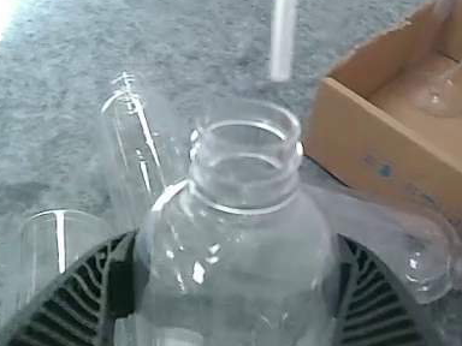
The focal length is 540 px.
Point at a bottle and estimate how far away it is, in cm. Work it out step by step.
Location: (235, 254)
Edge pixels: (134, 262), (338, 262)
Apparent span = 338 - 134 = 204 px
Physical span ≈ 4.4 cm
Depth = focal length * physical span / apparent span = 540 * 4.4 / 204 = 11.6 cm
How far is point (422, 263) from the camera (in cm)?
24.3
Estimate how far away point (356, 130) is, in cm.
26.0
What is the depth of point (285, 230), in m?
0.11
